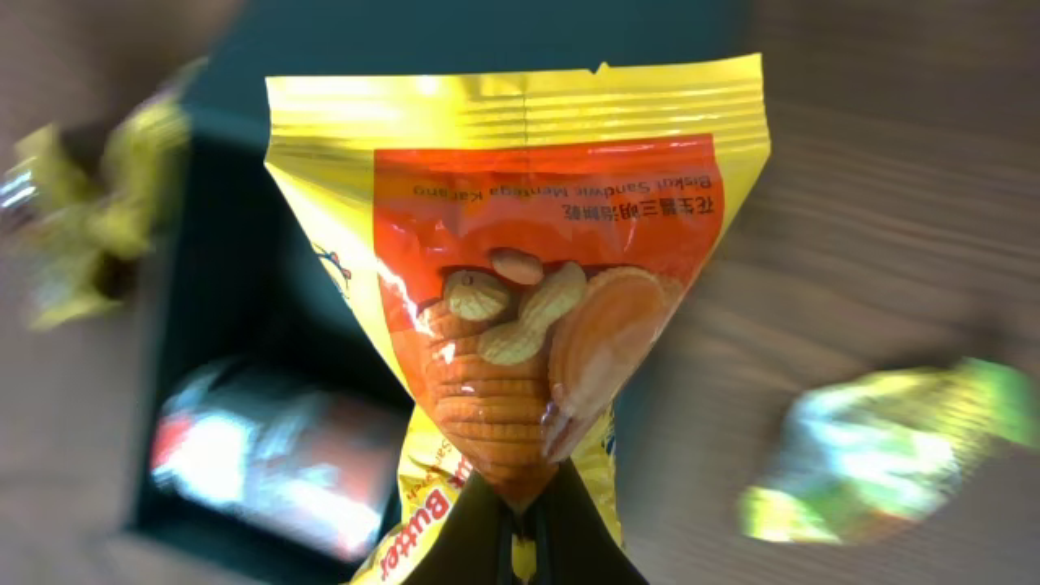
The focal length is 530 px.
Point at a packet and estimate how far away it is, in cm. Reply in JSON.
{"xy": [889, 436], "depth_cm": 22.3}
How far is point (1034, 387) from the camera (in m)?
0.228
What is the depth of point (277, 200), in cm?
26.4
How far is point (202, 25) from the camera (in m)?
0.286
